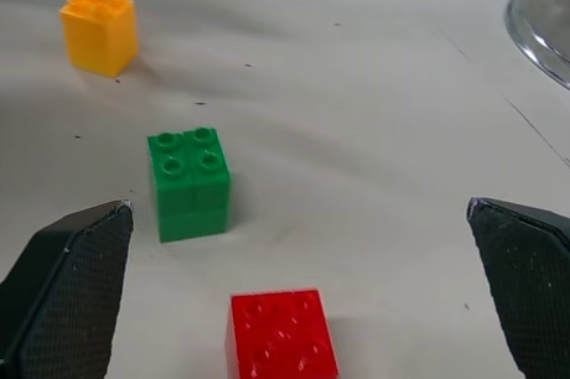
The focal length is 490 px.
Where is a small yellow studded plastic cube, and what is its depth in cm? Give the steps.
Pixel: (100, 26)
Endpoints: (66, 34), (135, 28)
Size in the image = √((135 − 66)² + (34 − 28)²) = 69 px
Real size ≈ 3.9 cm
Depth = focal length × real size / size in the image = 490 × 3.9 / 69 = 27.7 cm
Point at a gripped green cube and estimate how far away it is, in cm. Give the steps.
Pixel: (191, 175)
Endpoints: (185, 133), (198, 235)
Size in the image = √((198 − 185)² + (235 − 133)²) = 103 px
Real size ≈ 4.4 cm
Depth = focal length × real size / size in the image = 490 × 4.4 / 103 = 20.9 cm
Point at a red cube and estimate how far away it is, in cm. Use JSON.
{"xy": [279, 348], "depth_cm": 15.1}
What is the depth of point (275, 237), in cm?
21.9
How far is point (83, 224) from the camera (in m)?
0.080
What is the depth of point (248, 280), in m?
0.202
